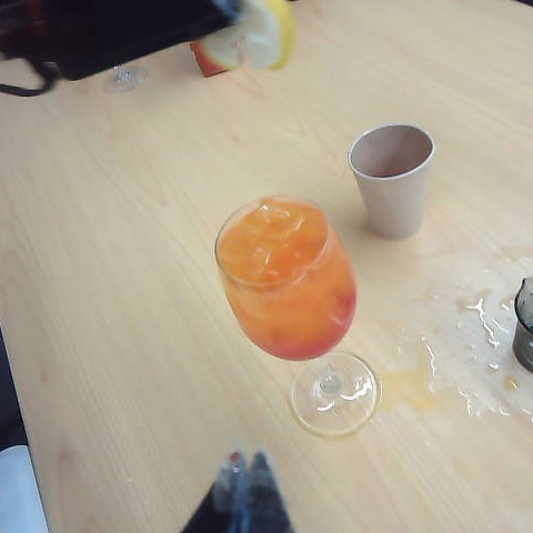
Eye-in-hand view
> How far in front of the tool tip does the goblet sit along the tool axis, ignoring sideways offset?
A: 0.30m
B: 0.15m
B
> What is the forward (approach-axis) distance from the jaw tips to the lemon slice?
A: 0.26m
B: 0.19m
B
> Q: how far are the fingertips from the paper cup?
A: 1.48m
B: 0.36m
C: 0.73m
B
